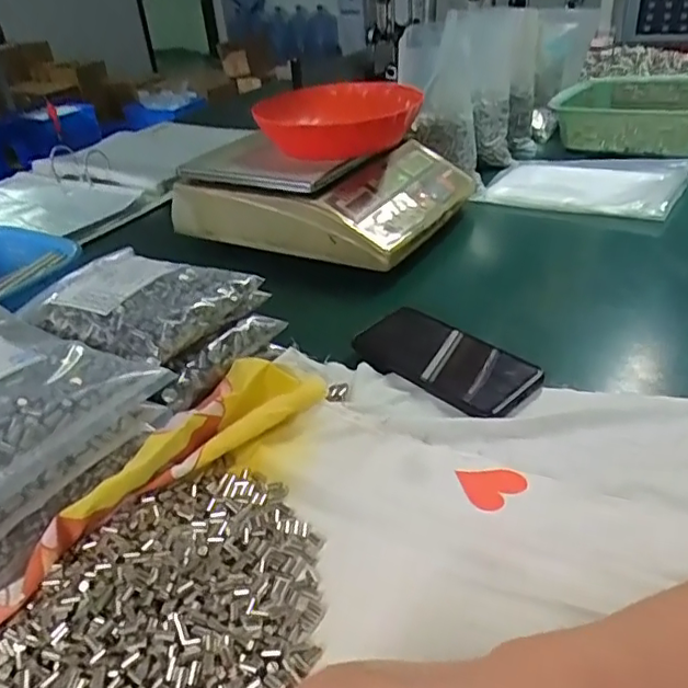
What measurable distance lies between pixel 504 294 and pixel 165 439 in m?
0.526

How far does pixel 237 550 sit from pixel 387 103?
596 millimetres

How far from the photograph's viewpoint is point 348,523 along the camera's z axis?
1.353 ft

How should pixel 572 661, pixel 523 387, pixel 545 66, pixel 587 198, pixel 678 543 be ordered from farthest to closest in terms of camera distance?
pixel 545 66 → pixel 587 198 → pixel 523 387 → pixel 678 543 → pixel 572 661

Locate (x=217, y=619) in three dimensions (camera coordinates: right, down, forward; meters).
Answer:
(-0.071, 0.154, 0.350)

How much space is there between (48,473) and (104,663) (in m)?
0.122

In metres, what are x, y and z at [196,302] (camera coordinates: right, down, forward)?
(-0.118, -0.033, 0.504)

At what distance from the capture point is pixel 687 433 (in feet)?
1.497

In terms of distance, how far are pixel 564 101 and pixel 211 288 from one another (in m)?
0.753

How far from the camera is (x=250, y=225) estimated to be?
755 millimetres

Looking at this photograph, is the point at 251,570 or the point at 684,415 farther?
the point at 684,415

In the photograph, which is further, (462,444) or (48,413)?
(462,444)

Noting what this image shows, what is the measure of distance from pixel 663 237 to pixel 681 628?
23.77 inches

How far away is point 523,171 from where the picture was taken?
0.931m

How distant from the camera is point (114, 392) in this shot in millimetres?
414

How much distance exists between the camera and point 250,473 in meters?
0.463

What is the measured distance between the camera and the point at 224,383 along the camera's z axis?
502 millimetres

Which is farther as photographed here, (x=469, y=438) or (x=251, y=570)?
(x=469, y=438)

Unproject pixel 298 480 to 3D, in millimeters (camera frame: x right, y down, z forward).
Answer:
(-33, 98, 449)

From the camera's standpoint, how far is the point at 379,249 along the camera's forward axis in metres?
0.677

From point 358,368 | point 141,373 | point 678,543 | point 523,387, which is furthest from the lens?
point 358,368

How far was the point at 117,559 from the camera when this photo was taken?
0.384 meters

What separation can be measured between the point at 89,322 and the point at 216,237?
33.9cm
